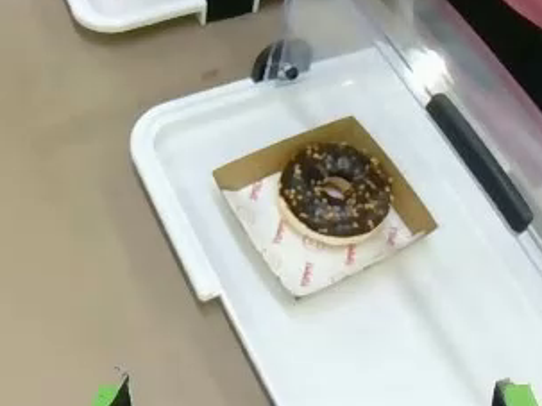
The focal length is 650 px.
From where the camera is, is the point at (x=174, y=4) the more distant one compared to the point at (x=95, y=270)? (yes/no)
Yes.

From where the camera is, is the dark chocolate donut @ (x=335, y=188) the more distant one compared to the point at (x=449, y=97)? (yes/no)
Yes.

From where the camera is, is the point at (x=90, y=13) the more distant one compared to the point at (x=260, y=365)? (yes/no)
Yes.

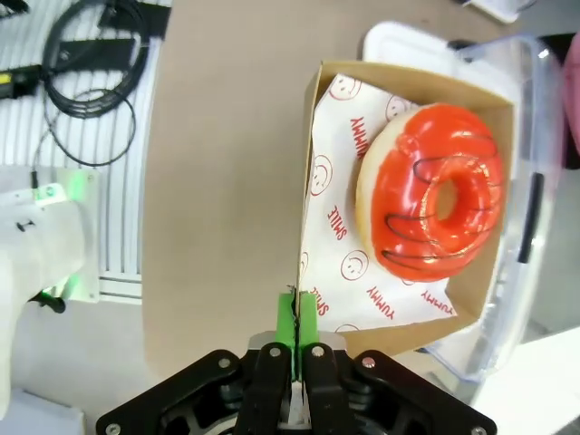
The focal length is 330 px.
From where the camera is, is the brown cardboard tray @ (x=408, y=82) the more distant one compared to the point at (x=436, y=311)? (yes/no)
No.

From where the camera is, is the point at (x=140, y=141) the more distant one compared to the red-glazed donut @ (x=434, y=192)? (yes/no)
Yes.

From where the camera is, is the point at (x=55, y=348) the more distant one compared to the point at (x=325, y=134)? (yes/no)
Yes.

